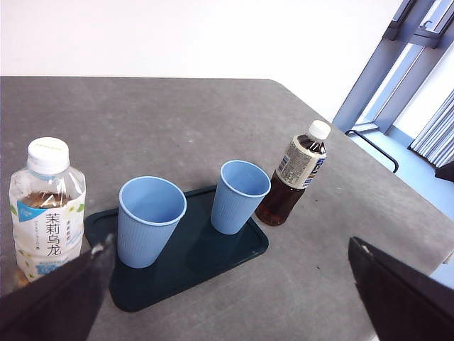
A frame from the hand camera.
Which side, right or left, should the arm veer to avoid clipping the pale bottle at (46, 206)?

right

A gripper starting at the camera moves straight at a fixed speed. Which of the dark bottle at (294, 178) or the pale bottle at (46, 206) takes more time to reach?

the dark bottle

Seen from the camera, which direction should I sweep my arm to get from the dark bottle at (294, 178) over to the pale bottle at (46, 206): right or left?

left

Considering only the pale bottle at (46, 206) and the dark bottle at (294, 178), is the dark bottle at (294, 178) in the background or the foreground?

the background

